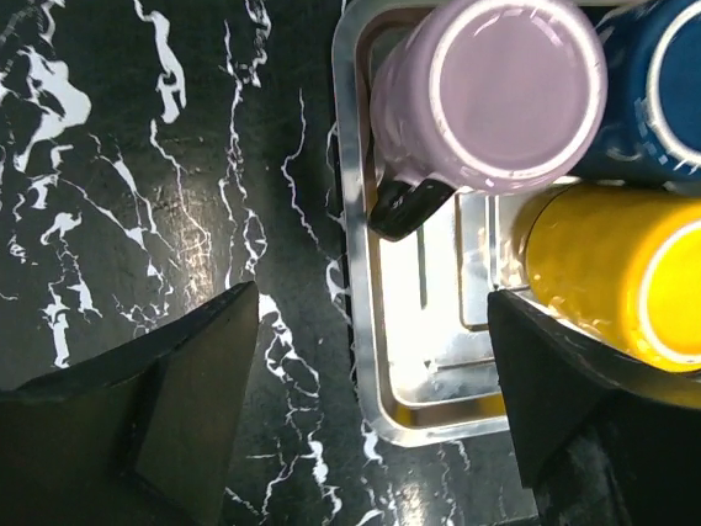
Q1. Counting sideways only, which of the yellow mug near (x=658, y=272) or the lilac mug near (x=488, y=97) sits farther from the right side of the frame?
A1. the lilac mug

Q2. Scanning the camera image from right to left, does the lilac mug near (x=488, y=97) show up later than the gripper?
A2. no

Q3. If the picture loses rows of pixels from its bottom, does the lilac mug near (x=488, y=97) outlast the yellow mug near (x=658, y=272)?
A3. yes

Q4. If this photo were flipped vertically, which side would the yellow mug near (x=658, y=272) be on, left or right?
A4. right

